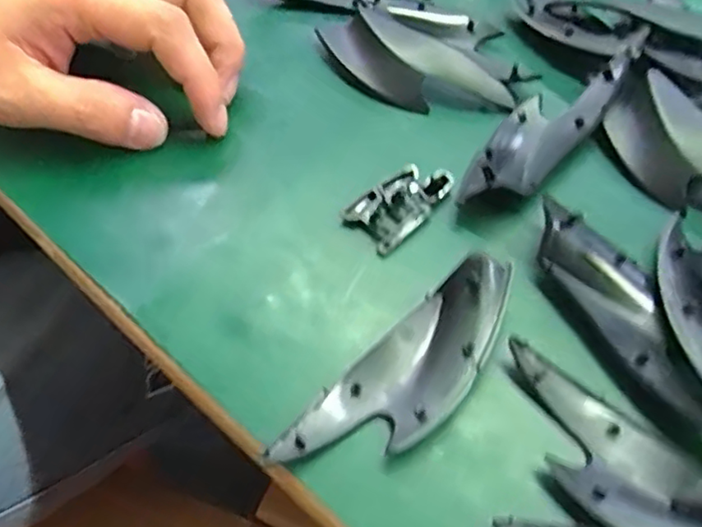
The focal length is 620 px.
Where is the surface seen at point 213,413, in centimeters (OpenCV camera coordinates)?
(-4.8, 5.2, 21.4)

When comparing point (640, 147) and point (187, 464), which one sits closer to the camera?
point (640, 147)

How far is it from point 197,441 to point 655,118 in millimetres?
410

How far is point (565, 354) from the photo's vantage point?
0.698 ft

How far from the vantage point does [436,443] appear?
19.8cm

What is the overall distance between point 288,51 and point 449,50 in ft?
0.274

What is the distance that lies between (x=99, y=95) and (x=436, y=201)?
15.1 cm

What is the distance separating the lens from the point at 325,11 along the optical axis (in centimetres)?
33.5

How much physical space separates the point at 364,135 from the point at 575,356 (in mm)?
133

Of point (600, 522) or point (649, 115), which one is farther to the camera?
point (649, 115)

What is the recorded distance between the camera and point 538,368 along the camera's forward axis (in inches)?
8.11

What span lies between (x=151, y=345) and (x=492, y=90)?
183 millimetres

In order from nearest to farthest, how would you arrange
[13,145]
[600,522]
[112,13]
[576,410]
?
[600,522] → [576,410] → [112,13] → [13,145]

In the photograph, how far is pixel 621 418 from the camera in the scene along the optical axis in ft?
0.659

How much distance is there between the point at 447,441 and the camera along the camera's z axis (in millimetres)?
199

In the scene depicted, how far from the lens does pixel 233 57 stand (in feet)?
0.943

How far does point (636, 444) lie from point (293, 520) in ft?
1.115

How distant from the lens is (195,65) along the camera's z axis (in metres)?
0.268

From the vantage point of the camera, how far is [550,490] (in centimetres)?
18.9

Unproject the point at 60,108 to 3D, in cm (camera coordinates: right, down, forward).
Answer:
(-12.5, -6.6, 26.2)

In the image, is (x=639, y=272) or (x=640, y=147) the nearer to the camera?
(x=639, y=272)

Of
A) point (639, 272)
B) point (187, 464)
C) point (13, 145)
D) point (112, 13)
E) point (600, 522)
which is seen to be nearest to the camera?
point (600, 522)

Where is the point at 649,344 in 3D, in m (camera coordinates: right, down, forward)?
(0.098, 0.027, 0.212)
